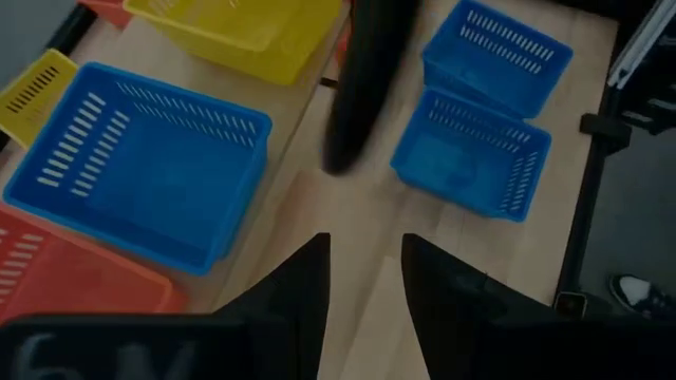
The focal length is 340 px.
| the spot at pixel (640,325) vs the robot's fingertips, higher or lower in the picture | Lower |
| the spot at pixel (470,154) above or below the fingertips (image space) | Above |
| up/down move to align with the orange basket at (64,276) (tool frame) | 4.0 in down |
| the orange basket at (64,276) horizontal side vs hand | Left |
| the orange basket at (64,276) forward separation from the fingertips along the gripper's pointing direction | 5.3 in |
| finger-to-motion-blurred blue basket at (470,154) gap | 14.4 in |
